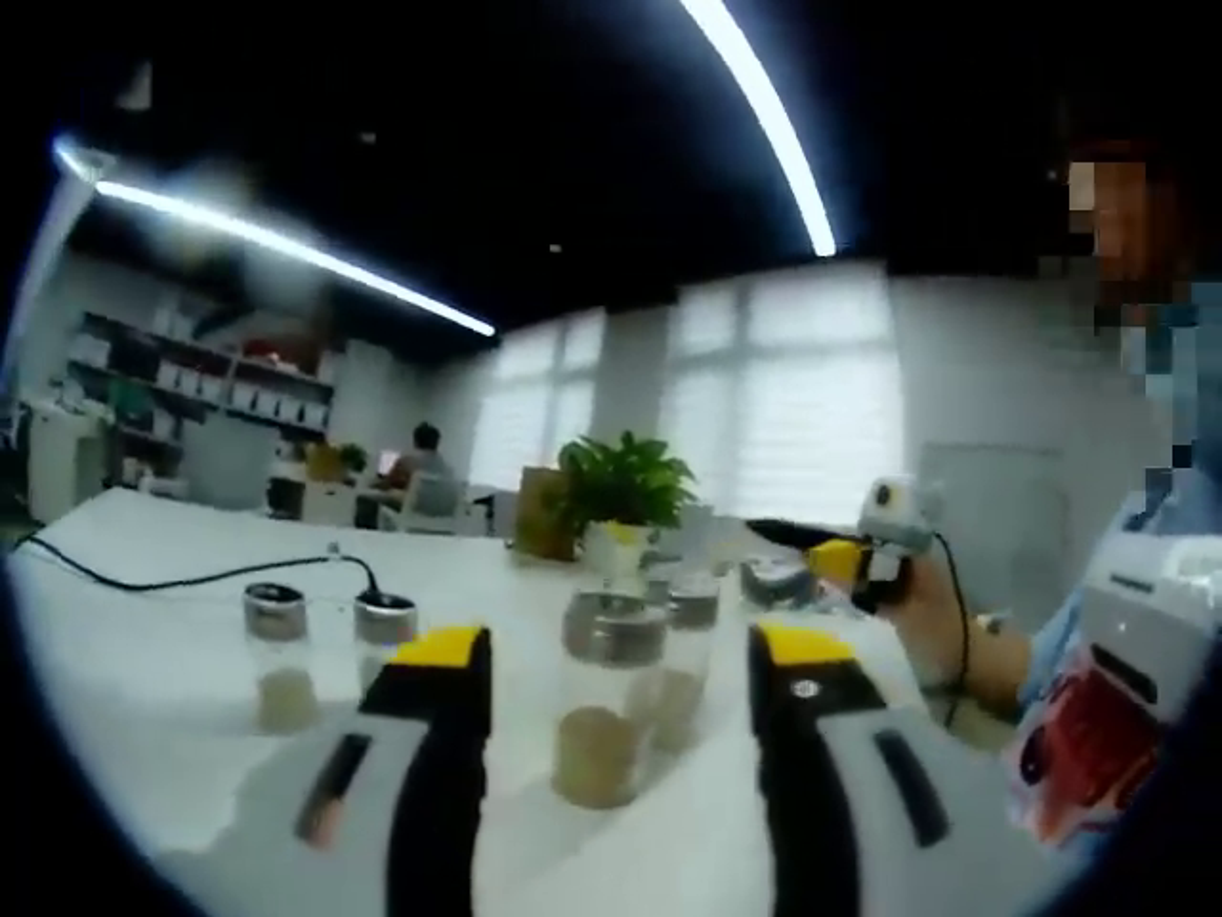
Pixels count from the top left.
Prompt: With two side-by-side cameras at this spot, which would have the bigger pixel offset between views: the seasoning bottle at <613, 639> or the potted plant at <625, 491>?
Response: The seasoning bottle

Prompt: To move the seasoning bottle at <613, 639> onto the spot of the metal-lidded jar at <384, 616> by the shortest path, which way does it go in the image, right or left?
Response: Left

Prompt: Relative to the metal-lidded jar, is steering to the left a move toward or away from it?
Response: Toward

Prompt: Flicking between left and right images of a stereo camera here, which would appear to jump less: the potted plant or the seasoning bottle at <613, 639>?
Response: The potted plant

